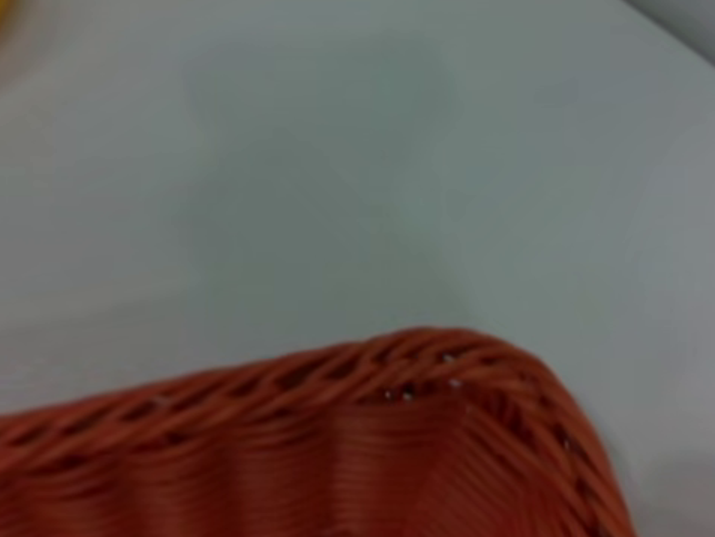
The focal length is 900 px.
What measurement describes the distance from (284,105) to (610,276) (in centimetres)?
14.0

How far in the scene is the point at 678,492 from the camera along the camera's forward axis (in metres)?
0.286

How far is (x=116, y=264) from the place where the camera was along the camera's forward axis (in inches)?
12.61

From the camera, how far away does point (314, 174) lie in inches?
13.33

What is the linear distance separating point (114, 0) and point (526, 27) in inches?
6.76

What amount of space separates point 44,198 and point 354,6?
14.7 centimetres

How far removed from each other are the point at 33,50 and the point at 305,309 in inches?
6.32

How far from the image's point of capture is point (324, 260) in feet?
1.054

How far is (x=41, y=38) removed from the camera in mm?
370

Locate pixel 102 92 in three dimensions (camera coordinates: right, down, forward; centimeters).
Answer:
(-9.9, -6.9, 35.7)

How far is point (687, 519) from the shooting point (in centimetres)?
28.3

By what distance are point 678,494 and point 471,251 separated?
0.342 feet

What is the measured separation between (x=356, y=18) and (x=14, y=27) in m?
0.139

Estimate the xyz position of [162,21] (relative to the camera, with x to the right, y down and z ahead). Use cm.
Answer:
(-8.0, -10.1, 37.3)

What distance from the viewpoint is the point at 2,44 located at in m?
0.369

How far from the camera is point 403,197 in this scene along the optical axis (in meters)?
0.334

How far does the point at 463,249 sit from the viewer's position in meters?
0.324

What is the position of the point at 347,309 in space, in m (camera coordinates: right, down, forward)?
(-0.004, 0.014, 0.312)
